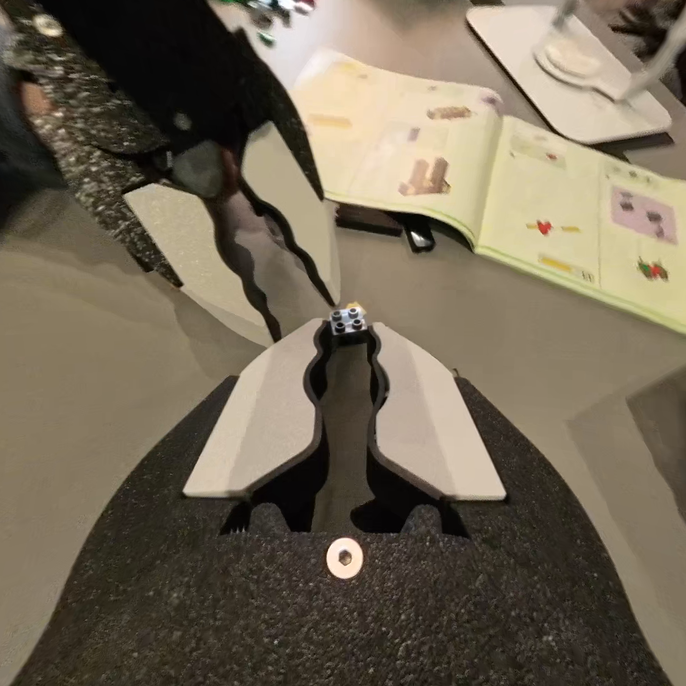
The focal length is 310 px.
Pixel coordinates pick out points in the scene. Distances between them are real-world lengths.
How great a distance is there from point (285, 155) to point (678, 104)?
0.52 metres

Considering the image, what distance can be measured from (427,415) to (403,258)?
16.6cm

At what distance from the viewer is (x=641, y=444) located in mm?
192

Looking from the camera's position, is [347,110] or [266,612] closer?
[266,612]

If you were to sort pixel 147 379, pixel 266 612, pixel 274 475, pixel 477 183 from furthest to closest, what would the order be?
1. pixel 477 183
2. pixel 147 379
3. pixel 274 475
4. pixel 266 612

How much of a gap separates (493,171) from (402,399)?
270 millimetres

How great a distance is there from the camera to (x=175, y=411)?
0.17 meters

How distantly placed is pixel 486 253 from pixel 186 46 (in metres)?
0.21

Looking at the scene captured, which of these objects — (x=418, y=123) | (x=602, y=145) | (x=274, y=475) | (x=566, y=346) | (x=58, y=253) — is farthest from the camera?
(x=602, y=145)

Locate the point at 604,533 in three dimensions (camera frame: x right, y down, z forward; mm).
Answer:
(149, 109, 169)

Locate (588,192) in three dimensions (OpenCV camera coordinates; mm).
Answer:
(222, -134, 274)

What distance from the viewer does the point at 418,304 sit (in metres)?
0.21

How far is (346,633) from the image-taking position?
41 mm

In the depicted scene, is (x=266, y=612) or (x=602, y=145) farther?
(x=602, y=145)

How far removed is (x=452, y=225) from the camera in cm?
21.8

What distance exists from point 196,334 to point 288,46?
30.5 centimetres

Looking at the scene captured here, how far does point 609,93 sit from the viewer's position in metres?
0.33

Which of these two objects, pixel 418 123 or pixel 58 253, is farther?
pixel 418 123

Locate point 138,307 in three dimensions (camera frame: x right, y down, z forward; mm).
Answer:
(-121, -21, 184)

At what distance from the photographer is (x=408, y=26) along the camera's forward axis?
34.0cm

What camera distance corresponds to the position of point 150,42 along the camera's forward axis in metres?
0.12

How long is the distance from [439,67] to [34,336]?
41.7cm

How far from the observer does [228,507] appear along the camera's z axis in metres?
0.06
